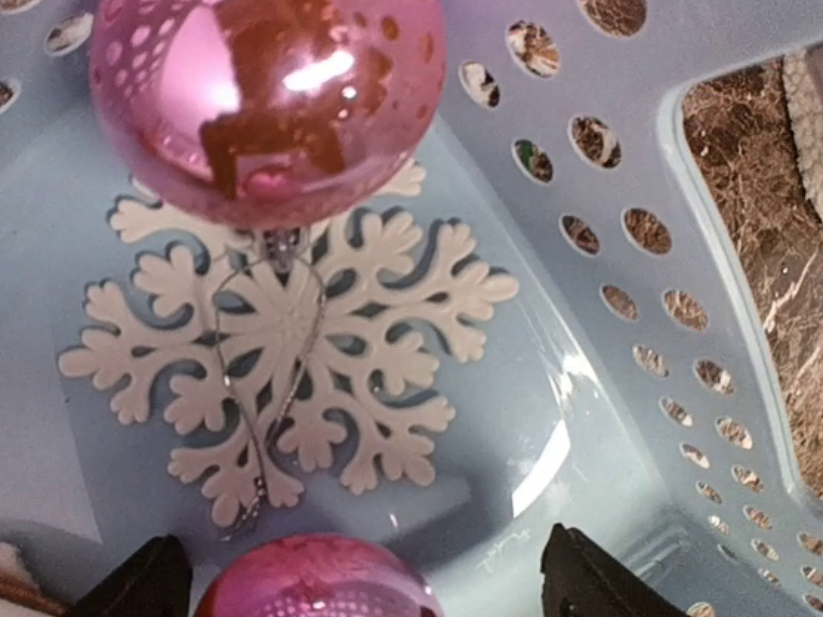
Input: Would an on-camera flash light the white snowflake more strongly than the ball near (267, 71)?
Output: no
Input: Working up from the photo's lower edge, would the ball be met sooner than the white snowflake?
Output: no
Input: Which side, left or right, should the arm veer to deliberately nudge the ball?
Output: left
